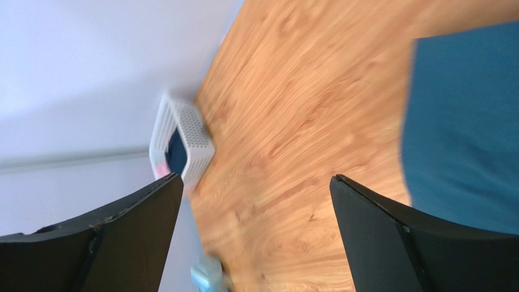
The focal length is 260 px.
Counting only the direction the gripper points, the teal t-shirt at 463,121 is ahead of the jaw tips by 0.127 m.
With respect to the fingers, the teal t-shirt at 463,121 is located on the right.
